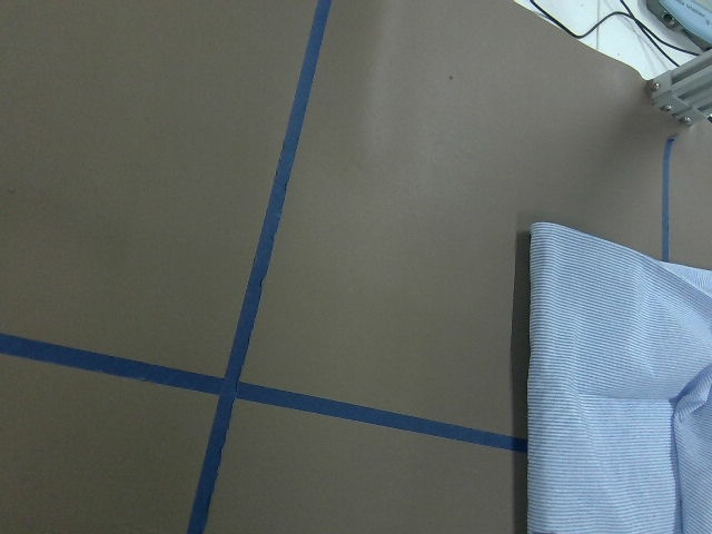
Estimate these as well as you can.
Does the spot at (216, 177) appear deeper in the image than the spot at (460, 268)? Answer yes or no.
=> No
Estimate the camera's range to the spot at (135, 162). No need to be exact.
=> About 31 cm
please estimate depth for the spot at (649, 512)
No need to be exact.
=> About 43 cm
In this picture, how far from the camera is the spot at (484, 475)? No need to be exact.
=> About 38 cm
Which is nearer to the camera, would you say: the spot at (458, 364) or the spot at (130, 238)?
=> The spot at (130, 238)
How far is the spot at (135, 162) away from the spot at (216, 177)? No need to be exact.
=> About 5 cm
